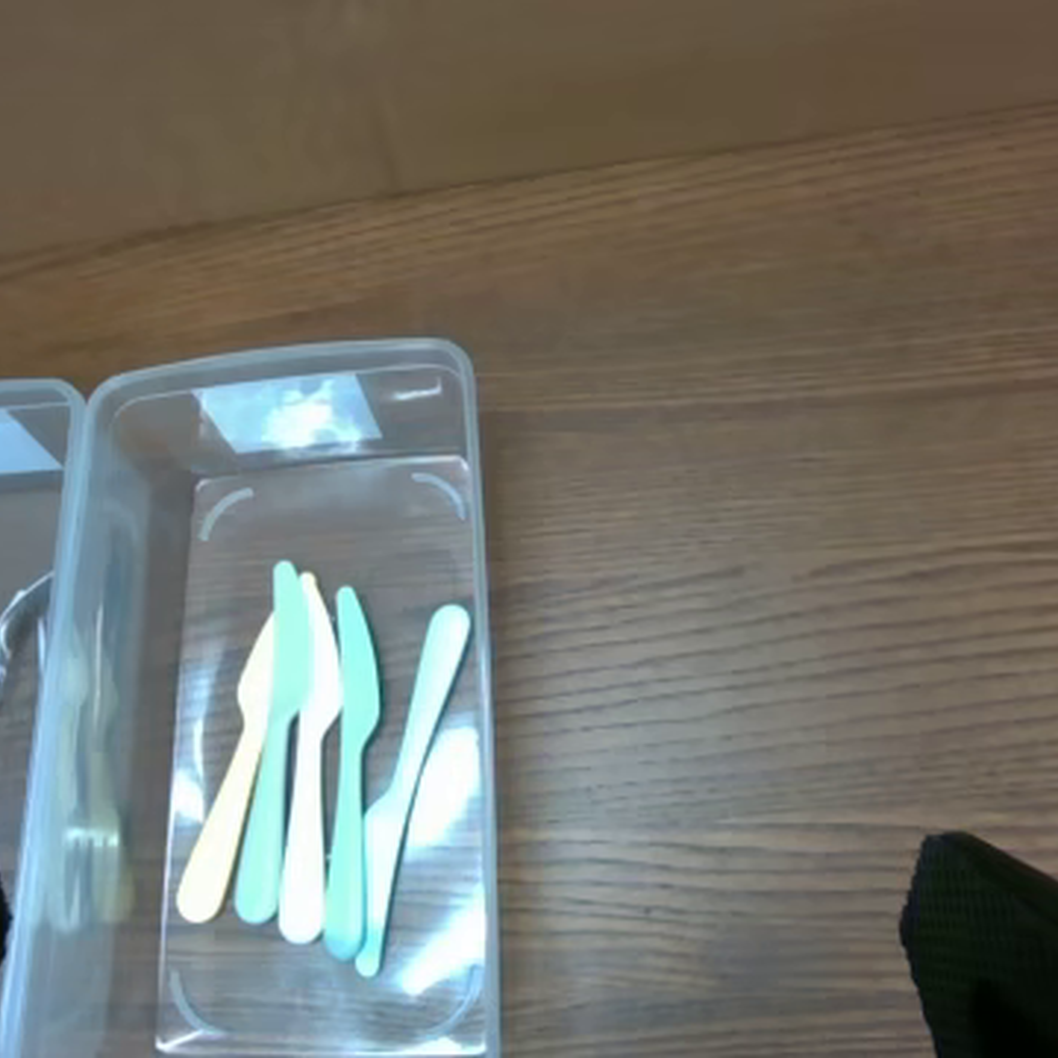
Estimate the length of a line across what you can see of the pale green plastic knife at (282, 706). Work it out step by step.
True size ≈ 16.8 cm
Endpoints: (256, 924), (298, 576)
Apparent size = √((298 - 256)² + (924 - 576)²) = 351 px
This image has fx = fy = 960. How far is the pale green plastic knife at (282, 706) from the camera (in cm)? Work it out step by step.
Depth = focal length × true size / apparent size = 960 × 16.8 / 351 = 45.9 cm
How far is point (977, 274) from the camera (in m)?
0.51
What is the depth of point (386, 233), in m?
0.58
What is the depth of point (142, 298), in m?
0.60
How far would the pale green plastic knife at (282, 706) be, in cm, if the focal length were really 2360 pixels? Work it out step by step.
Depth = focal length × true size / apparent size = 2360 × 16.8 / 351 = 113.0 cm
